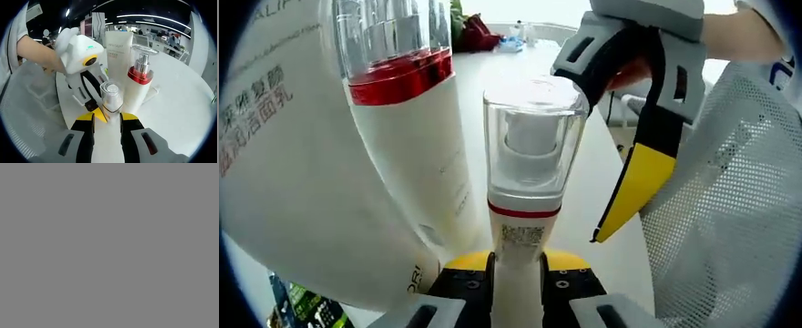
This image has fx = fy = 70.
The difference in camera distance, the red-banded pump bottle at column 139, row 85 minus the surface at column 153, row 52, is 27 millimeters.
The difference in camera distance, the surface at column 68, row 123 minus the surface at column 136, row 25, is -3359 millimeters.
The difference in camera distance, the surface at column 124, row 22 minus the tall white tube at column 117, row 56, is 3585 millimeters.
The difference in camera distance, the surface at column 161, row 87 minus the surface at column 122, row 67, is 110 millimeters.
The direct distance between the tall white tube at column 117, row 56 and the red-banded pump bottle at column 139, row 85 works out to 64 millimeters.
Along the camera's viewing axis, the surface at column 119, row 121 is 163 millimeters out.
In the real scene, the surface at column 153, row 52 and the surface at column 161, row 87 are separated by 248 millimeters, point to point.
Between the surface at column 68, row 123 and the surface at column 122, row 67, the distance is 203 millimeters.
